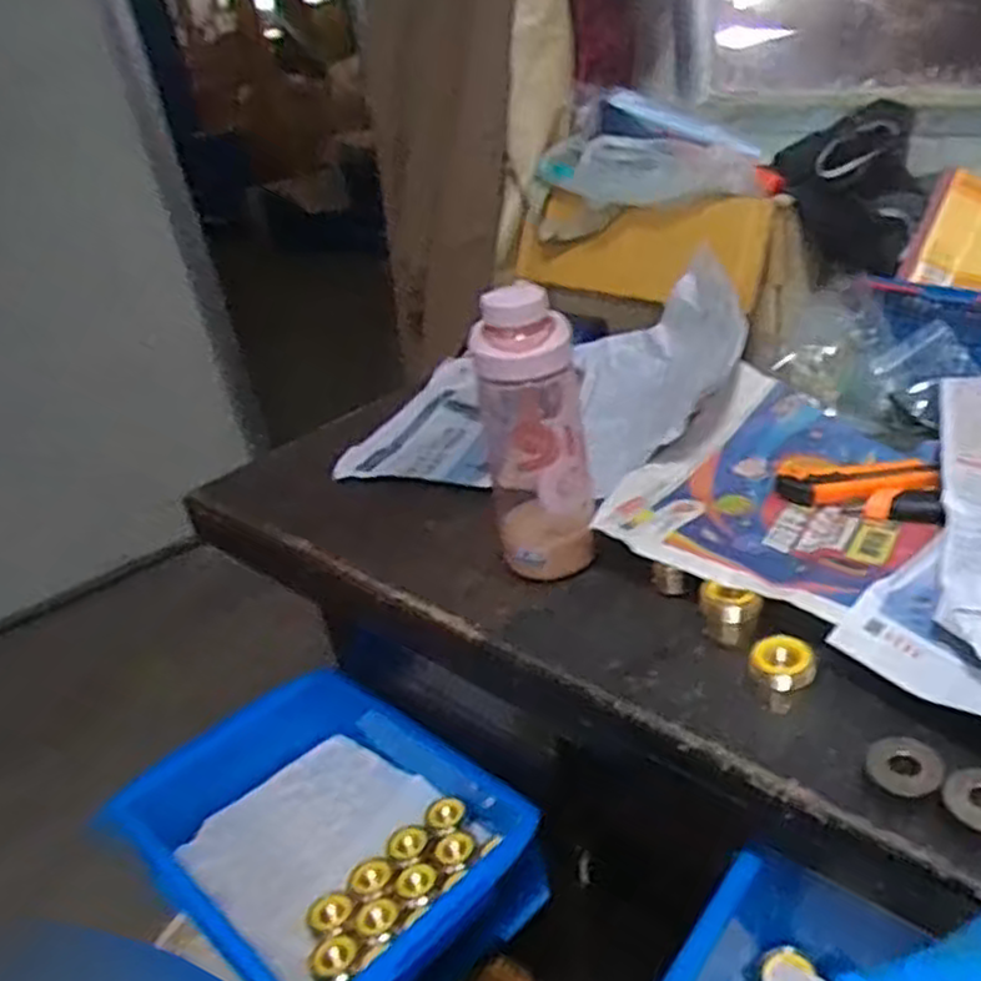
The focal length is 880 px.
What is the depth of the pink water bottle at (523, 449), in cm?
63.7
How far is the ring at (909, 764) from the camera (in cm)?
47.0
